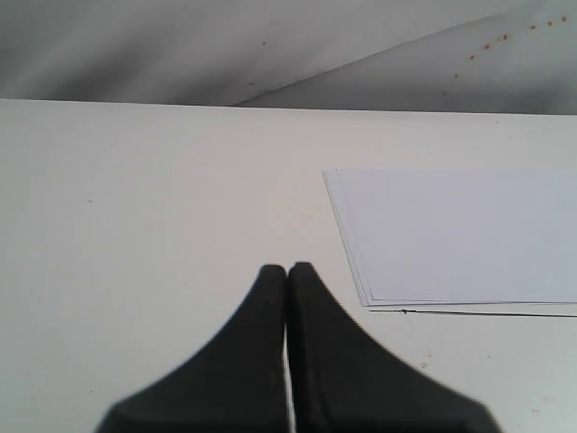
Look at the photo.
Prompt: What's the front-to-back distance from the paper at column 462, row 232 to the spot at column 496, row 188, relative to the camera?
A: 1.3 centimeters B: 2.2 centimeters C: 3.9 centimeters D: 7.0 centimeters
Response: D

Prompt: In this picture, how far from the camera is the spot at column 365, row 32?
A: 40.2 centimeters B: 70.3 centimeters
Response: B

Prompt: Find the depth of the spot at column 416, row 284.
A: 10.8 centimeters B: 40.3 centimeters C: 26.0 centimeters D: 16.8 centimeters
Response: B

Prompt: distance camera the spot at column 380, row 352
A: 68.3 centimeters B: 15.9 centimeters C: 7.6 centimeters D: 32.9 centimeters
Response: C

